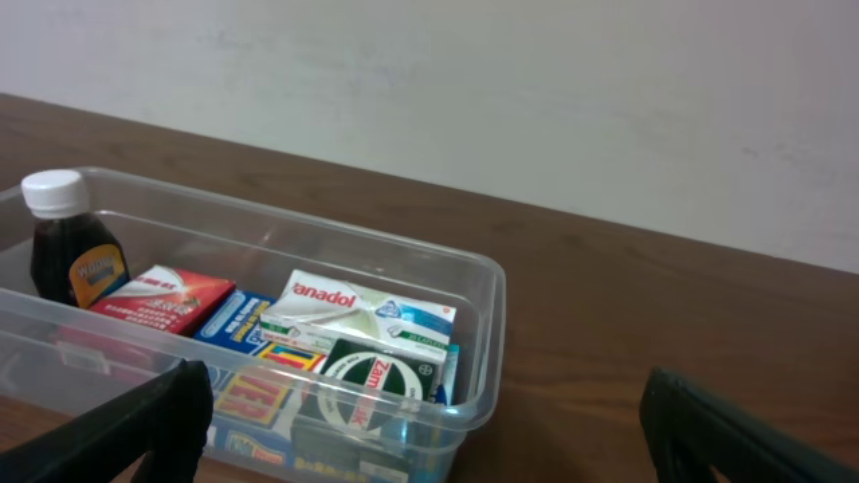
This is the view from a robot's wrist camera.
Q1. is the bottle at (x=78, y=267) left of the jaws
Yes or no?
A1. yes

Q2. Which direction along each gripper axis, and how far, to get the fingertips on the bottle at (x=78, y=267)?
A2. left 221mm; down 58mm; forward 167mm

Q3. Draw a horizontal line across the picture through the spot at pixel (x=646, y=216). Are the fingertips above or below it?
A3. below

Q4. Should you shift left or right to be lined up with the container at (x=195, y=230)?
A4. left

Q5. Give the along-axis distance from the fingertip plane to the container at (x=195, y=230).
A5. approximately 224mm

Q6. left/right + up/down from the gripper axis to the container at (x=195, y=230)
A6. left 174mm; down 57mm

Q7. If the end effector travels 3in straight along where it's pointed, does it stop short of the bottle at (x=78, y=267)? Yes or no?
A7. yes

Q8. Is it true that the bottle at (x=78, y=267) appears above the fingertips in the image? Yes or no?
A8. yes

